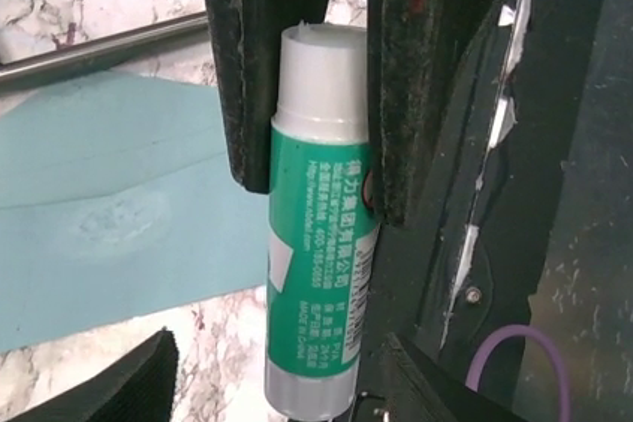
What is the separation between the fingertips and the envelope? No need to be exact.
It measures 279 mm.
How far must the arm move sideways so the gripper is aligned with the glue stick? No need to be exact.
Probably 9 mm to the right.
